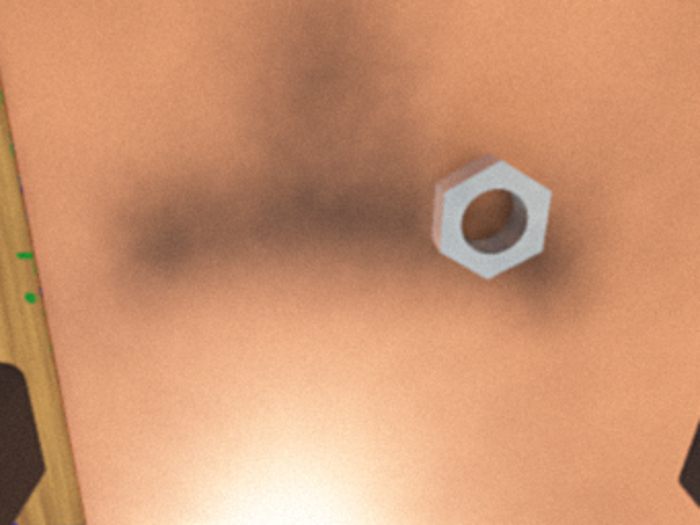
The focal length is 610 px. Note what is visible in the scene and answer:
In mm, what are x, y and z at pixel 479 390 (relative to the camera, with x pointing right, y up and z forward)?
(30, -30, 140)

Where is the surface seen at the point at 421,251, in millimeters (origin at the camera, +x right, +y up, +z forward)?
(15, 2, 129)

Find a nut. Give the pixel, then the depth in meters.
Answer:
[512, 236], 0.123 meters

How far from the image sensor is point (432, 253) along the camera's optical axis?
5.10 inches

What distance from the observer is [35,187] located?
0.122 m

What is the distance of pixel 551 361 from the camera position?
0.138 metres

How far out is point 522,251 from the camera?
119mm

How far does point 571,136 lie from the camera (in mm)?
124

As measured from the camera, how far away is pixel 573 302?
134 mm

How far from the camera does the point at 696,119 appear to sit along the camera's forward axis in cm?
12.4

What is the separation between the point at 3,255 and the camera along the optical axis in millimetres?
125
